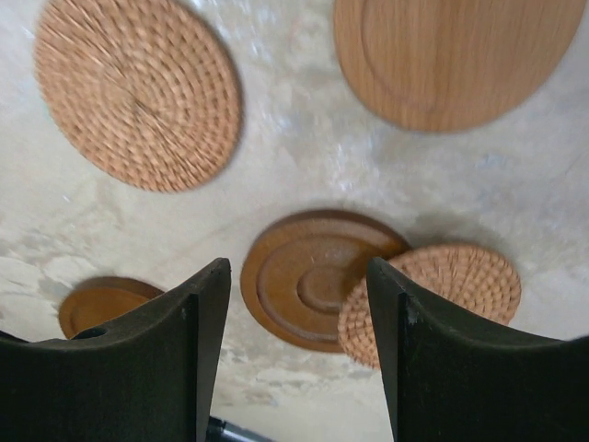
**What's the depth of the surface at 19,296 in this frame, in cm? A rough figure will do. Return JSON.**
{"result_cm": 28}

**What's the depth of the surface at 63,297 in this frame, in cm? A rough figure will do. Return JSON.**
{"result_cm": 27}

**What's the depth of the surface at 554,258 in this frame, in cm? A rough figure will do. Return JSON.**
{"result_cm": 20}

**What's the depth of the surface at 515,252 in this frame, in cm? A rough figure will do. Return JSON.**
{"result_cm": 20}

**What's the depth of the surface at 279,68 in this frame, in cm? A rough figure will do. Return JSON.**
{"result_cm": 16}

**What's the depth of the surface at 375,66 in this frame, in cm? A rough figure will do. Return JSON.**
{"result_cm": 15}

